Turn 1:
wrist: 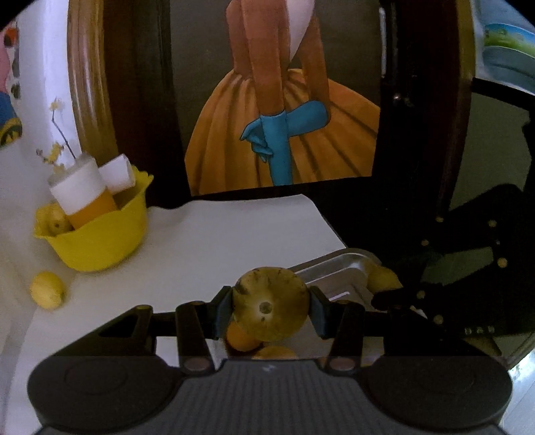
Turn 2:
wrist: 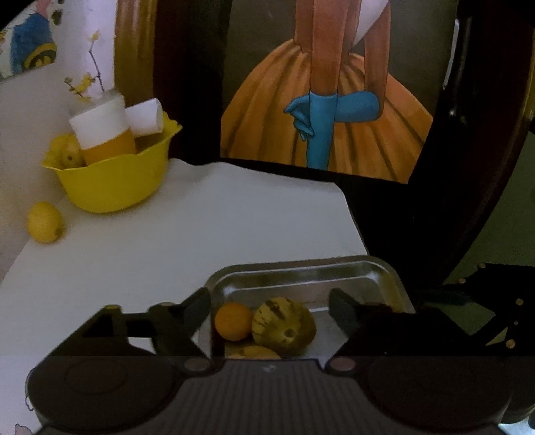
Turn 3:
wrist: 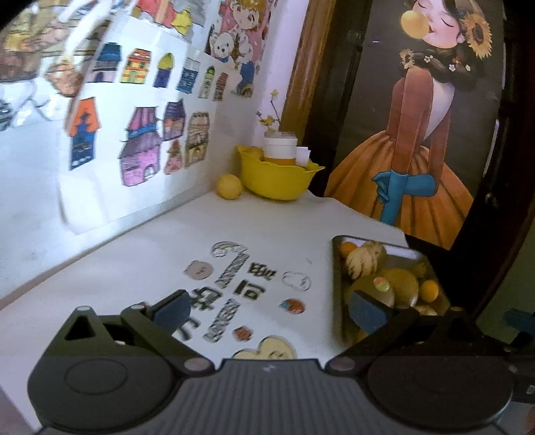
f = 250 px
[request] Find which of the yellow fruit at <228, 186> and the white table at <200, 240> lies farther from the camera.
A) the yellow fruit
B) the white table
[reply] A
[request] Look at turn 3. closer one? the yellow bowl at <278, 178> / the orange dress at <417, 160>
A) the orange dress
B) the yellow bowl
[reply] B
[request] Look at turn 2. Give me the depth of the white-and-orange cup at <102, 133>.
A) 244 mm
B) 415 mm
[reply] A
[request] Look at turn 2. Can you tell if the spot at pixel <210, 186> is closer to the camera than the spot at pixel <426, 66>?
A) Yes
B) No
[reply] A
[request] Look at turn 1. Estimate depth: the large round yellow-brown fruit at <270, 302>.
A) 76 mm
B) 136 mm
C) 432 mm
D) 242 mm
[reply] B
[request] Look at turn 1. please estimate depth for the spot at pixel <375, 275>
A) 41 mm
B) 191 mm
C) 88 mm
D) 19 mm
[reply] B
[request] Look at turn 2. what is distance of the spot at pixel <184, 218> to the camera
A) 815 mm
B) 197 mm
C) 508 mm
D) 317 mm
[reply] D
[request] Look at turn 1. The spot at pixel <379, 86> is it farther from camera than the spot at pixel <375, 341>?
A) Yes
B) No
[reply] A
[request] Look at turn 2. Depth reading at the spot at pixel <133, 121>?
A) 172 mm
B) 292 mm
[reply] B
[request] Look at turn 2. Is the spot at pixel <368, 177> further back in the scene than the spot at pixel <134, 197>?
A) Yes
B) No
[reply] A
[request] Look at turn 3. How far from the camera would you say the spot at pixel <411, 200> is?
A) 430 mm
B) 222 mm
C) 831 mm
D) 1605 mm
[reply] C
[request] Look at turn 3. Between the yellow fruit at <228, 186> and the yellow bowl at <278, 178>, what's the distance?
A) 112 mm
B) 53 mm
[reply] A
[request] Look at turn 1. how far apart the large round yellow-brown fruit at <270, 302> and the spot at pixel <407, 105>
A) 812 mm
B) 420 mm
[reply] A
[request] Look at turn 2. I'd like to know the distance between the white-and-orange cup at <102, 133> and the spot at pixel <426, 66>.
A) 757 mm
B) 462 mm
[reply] A
